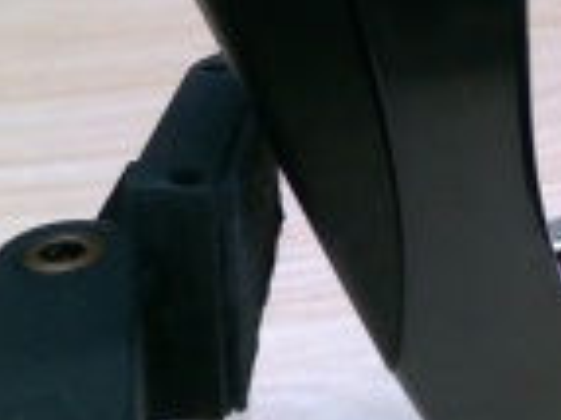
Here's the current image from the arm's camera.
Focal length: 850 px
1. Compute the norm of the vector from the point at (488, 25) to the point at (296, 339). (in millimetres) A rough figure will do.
213 millimetres
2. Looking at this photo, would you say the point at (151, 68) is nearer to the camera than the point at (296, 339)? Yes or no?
no
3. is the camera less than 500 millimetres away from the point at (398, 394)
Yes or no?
yes
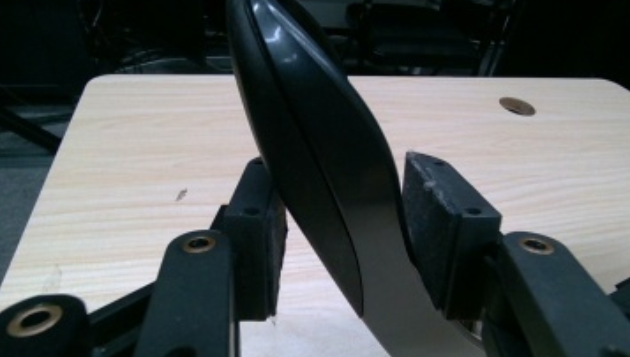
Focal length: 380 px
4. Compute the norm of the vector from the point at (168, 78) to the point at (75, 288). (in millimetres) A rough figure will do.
297 millimetres
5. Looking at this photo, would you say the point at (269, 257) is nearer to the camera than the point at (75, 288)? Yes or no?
yes
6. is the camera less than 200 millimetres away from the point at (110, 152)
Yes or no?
no
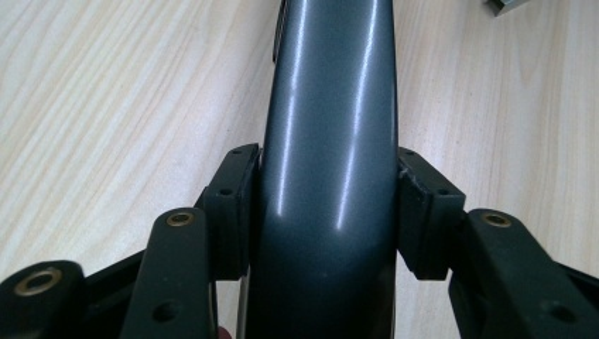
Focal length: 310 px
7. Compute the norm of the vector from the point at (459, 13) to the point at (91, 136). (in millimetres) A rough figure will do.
243 millimetres
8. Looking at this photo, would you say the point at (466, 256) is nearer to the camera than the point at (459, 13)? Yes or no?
yes
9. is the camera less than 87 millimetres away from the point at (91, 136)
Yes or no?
no
